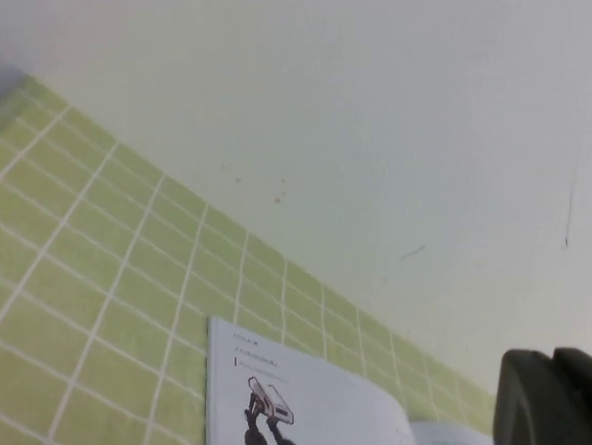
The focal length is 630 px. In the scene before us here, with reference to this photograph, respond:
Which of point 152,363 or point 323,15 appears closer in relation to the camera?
point 152,363

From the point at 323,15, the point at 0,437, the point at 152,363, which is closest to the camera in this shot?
the point at 0,437

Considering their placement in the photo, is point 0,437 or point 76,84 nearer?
point 0,437

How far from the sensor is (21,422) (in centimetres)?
28.4

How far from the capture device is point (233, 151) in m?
0.570

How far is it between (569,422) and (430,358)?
648 mm

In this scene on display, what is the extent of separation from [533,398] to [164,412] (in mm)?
291

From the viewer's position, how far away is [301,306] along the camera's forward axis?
0.570 m

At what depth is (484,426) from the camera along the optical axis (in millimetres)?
675

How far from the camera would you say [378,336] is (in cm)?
64.9

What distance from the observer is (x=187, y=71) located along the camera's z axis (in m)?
0.532

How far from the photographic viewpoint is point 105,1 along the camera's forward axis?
501mm

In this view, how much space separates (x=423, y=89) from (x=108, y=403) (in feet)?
1.218

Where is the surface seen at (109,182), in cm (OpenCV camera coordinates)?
(-14.2, -3.0, 48.5)

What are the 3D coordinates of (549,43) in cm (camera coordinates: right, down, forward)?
(21.3, -15.0, 53.6)

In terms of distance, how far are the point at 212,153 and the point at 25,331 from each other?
280 millimetres

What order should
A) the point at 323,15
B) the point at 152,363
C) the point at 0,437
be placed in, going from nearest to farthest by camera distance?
the point at 0,437 → the point at 152,363 → the point at 323,15

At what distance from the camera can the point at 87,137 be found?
513 mm

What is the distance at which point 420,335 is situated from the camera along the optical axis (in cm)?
70.1

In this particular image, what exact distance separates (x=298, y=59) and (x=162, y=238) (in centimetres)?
18.9

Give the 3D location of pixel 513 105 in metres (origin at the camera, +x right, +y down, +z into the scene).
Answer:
(0.192, -0.104, 0.563)

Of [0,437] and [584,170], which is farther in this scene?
[584,170]

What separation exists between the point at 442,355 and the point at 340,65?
0.359 meters
